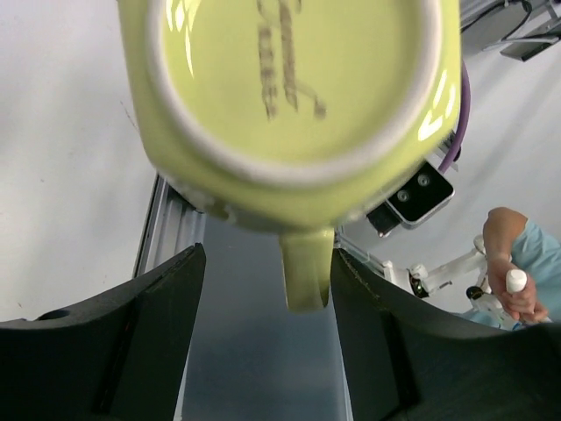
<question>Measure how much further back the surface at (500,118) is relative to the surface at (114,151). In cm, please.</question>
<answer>50.9</answer>
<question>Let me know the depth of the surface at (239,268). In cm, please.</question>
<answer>61.7</answer>
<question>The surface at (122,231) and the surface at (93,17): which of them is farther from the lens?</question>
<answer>surface at (93,17)</answer>
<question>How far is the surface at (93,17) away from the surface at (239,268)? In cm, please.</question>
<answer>48.3</answer>
